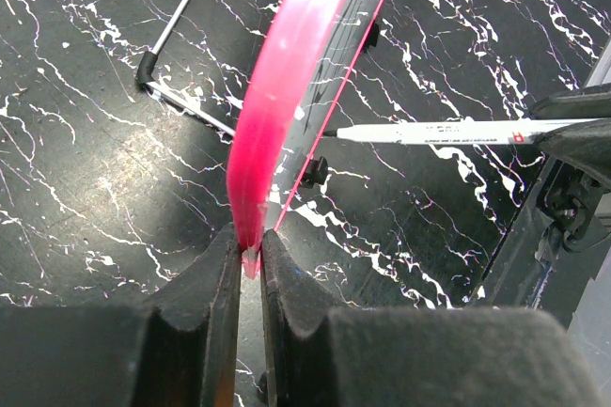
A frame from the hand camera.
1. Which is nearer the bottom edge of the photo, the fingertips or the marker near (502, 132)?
The fingertips
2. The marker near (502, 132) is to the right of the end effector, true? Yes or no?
Yes
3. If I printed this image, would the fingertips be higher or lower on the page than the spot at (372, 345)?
Higher
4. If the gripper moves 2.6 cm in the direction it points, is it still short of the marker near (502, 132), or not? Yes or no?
Yes
